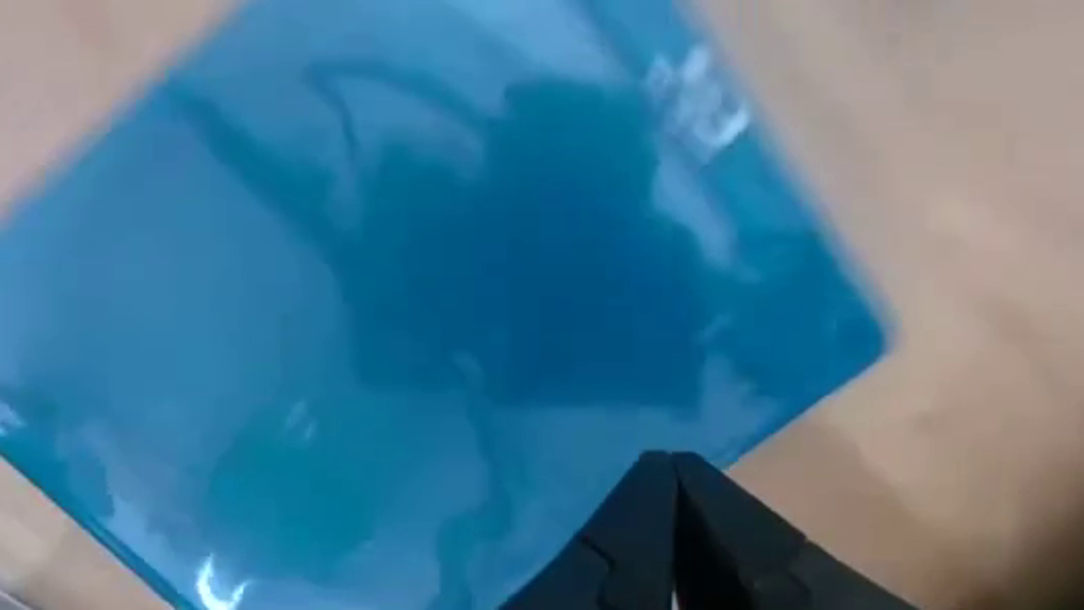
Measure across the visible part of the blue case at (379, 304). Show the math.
Physical size ≈ 18.9 cm
Opposite edges: (66, 510), (727, 78)
Size in pixels = √((727 − 66)² + (510 − 78)²) = 790 px
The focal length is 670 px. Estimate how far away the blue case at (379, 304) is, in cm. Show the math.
Distance = focal length × physical size ÷ size in pixels = 670 × 18.9 ÷ 790 = 16.0 cm
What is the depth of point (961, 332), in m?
0.16
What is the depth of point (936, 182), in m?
0.15
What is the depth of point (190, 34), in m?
0.14
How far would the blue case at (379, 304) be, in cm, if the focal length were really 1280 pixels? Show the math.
Distance = focal length × physical size ÷ size in pixels = 1280 × 18.9 ÷ 790 = 30.6 cm
